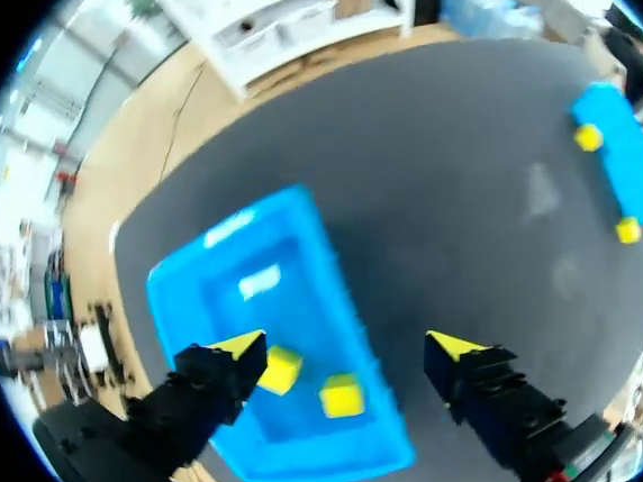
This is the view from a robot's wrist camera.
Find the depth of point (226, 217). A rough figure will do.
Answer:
25 centimeters.
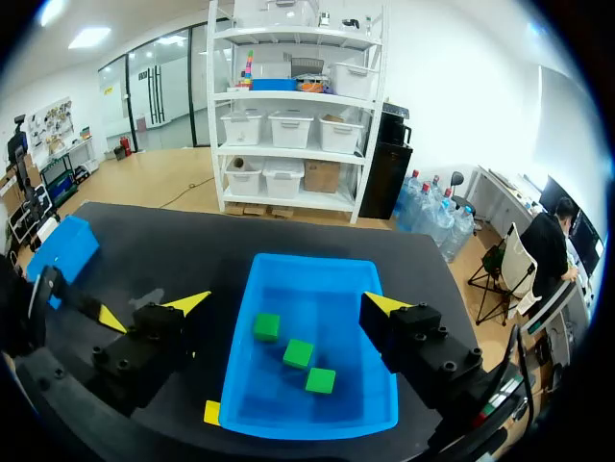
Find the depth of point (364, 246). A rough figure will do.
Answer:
40 centimeters.
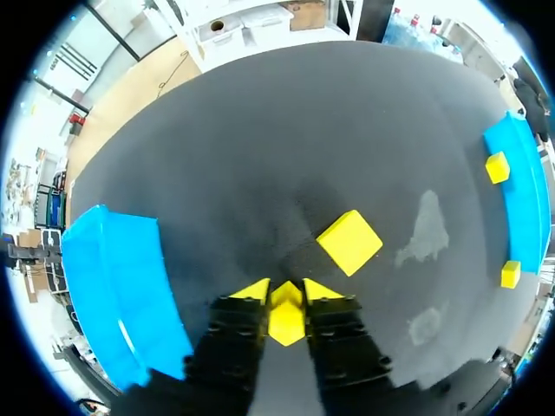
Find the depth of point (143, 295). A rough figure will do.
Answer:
10 centimeters.
